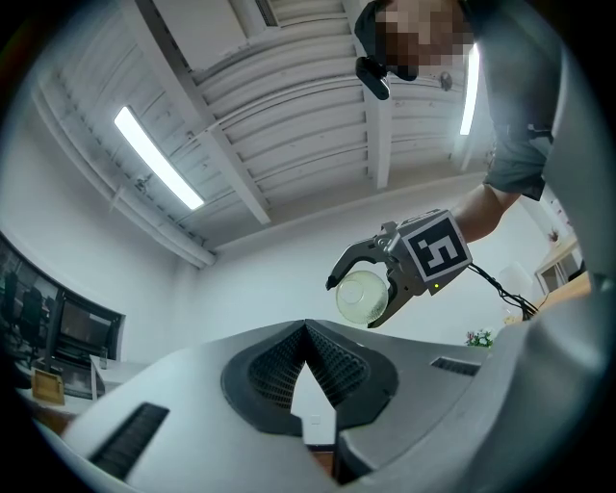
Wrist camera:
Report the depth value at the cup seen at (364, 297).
8.4in.
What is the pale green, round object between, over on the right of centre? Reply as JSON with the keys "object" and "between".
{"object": "cup", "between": "the fingers of the other gripper"}
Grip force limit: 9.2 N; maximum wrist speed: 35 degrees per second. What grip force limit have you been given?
Your grip force limit is 9.2 N.
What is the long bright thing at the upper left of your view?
It is a ceiling light that is switched on.
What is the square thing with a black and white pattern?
A fiducial marker
